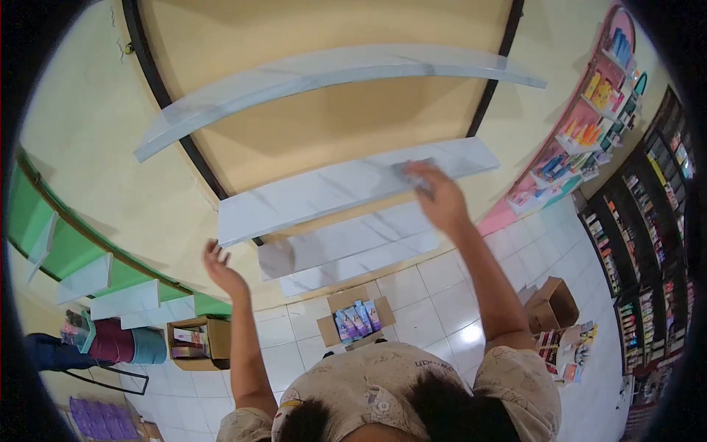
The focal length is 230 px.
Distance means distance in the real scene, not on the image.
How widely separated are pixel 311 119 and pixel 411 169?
0.635 ft

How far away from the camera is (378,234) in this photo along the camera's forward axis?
61.7cm

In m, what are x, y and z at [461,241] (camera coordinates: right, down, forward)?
(0.174, 0.021, 0.340)

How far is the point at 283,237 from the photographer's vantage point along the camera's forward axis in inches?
23.97

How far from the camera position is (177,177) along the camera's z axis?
0.314 meters

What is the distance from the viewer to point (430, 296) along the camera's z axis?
1373 millimetres

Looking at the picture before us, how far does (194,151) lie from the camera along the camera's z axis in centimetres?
29.6

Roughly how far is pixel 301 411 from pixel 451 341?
131.0 cm

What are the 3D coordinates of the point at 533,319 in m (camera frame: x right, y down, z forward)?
(1.153, 0.587, 1.039)

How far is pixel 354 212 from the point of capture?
626mm

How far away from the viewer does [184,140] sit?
0.874 ft

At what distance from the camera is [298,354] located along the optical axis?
1187 mm

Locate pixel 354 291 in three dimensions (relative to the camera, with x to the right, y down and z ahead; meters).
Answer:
(-0.004, 0.336, 1.192)

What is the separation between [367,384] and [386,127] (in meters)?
0.431

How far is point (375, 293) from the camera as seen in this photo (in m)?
1.227
